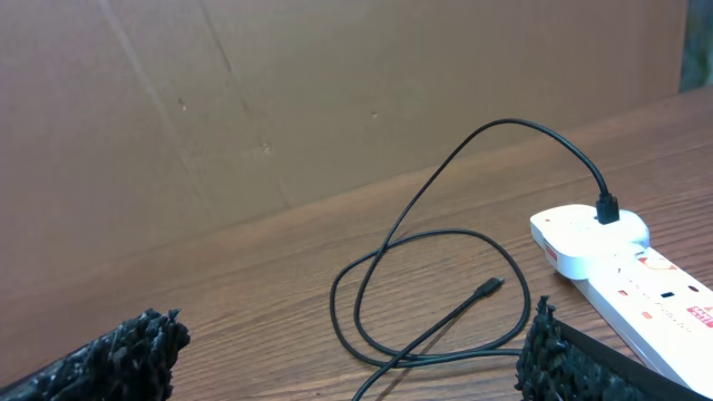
How far does the hand have to reach forward to get level with the connector seen at (607, 205)?
=> around 7.0 in
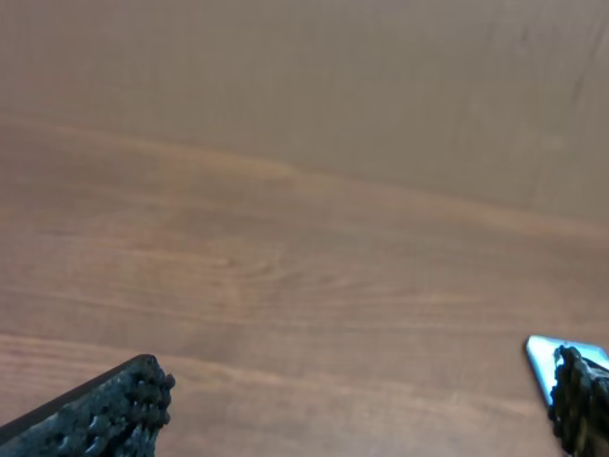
How far does the hand have to reach forward to get level with the phone seen at (542, 344)?
=> around 8.4 in
